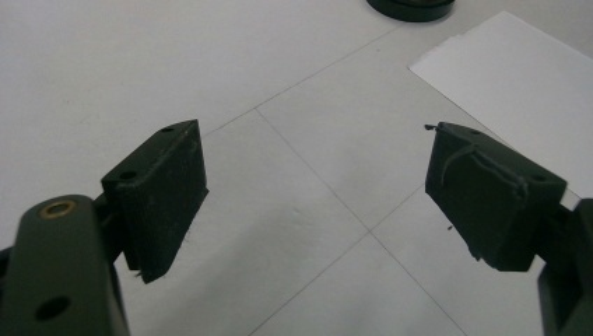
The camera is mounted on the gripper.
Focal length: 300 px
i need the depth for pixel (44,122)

0.163 m

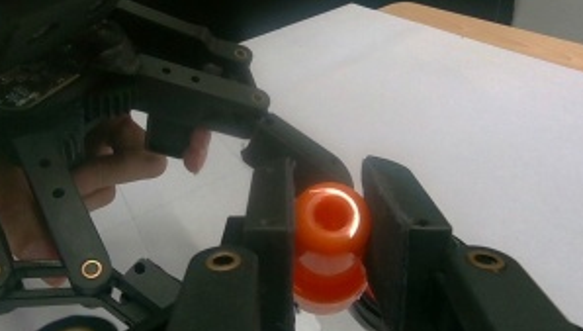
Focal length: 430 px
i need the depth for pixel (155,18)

0.151 m

